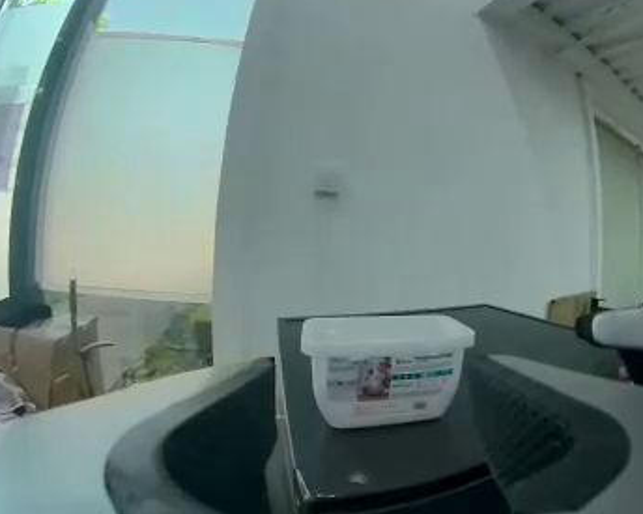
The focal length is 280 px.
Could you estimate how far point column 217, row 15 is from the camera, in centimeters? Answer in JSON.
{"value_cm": 110.8}

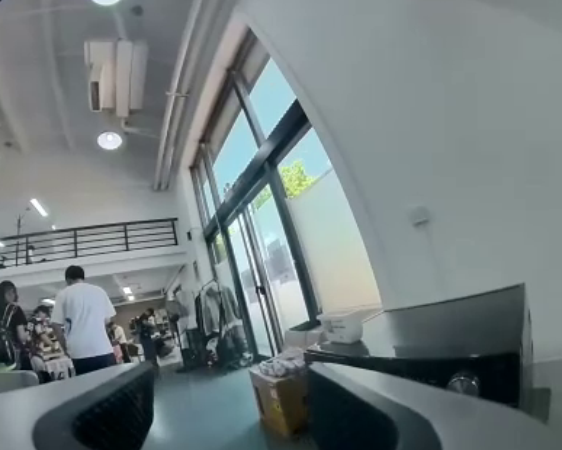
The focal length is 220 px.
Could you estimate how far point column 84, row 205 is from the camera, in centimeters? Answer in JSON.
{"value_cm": 377.9}

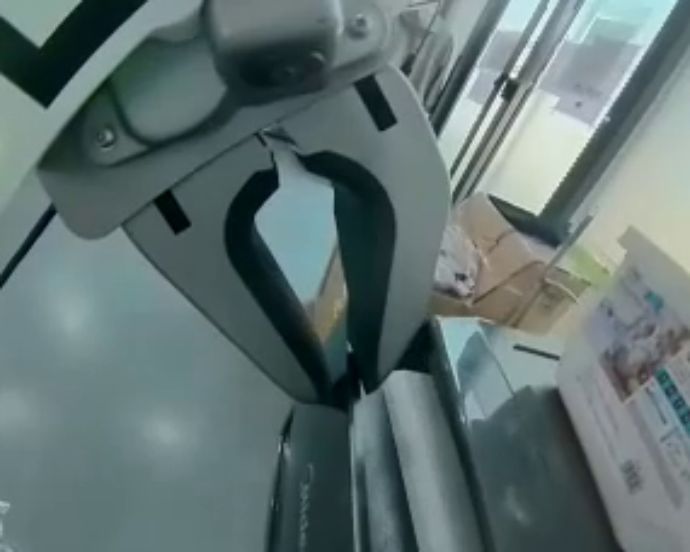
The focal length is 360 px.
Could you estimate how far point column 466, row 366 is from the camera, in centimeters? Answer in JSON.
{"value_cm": 18.1}

